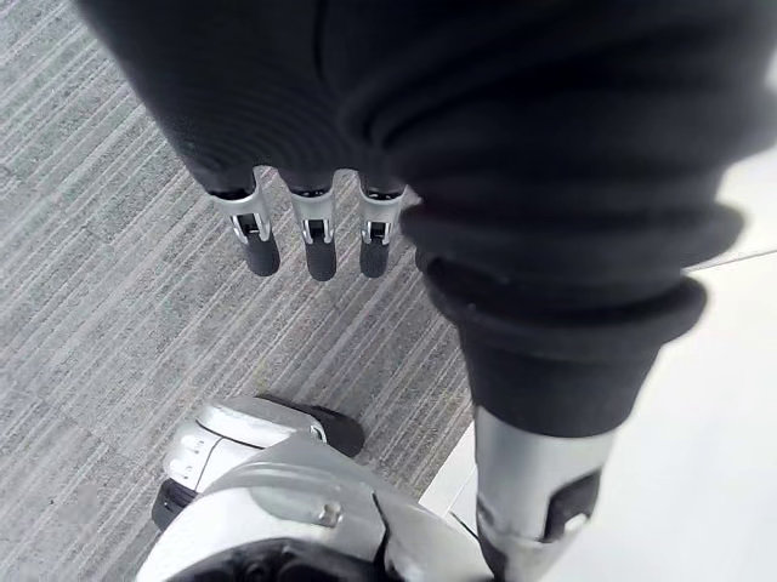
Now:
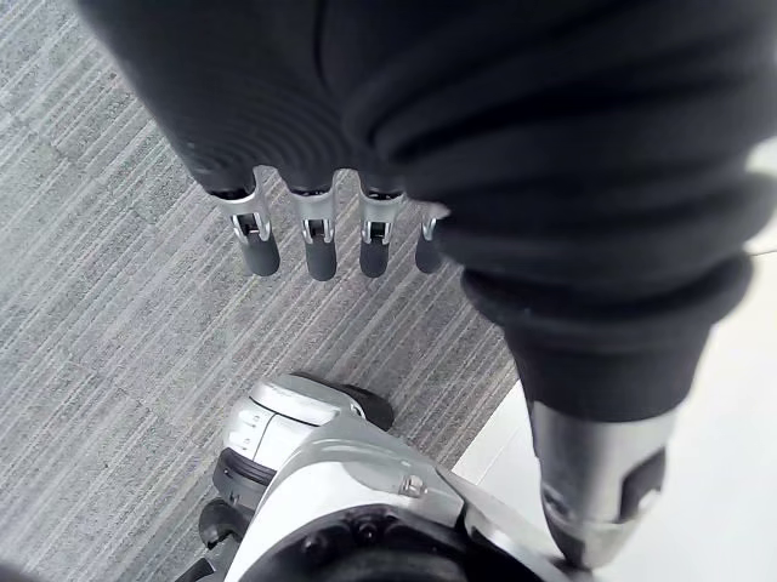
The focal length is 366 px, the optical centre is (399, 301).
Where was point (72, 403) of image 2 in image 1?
[14, 434]
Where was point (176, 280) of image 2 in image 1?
[132, 301]
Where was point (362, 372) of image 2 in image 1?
[331, 392]
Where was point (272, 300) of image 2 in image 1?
[235, 319]
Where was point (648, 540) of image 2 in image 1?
[617, 555]
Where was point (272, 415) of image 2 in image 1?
[218, 439]
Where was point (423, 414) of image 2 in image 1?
[394, 433]
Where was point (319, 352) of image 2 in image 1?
[286, 372]
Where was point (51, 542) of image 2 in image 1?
out of view
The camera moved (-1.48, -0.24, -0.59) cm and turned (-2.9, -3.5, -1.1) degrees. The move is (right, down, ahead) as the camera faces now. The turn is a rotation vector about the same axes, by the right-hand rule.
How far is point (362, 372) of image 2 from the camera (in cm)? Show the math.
In image 1: (331, 392)
Lens distortion: small
Without the rotation = (331, 392) rotated by (2.9, 3.5, 1.1) degrees = (353, 371)
Disparity in x = 353 - 362 = -9 px, too small to triangulate
Estimated depth ~ 58.7 cm
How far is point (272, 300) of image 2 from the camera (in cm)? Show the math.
In image 1: (235, 319)
Lens distortion: small
Without the rotation = (235, 319) rotated by (2.9, 3.5, 1.1) degrees = (261, 297)
Disparity in x = 261 - 272 = -11 px
Pixels from centre = 261 - 399 = -138 px
Depth = (focal length * move right - pixels from centre * move ahead) / disparity = (366 * (-1.48) - (-138) * (-0.59)) / (-11) = (-541.68 - 81.42) / (-11) = -623.1 / (-11) = 56.6 cm
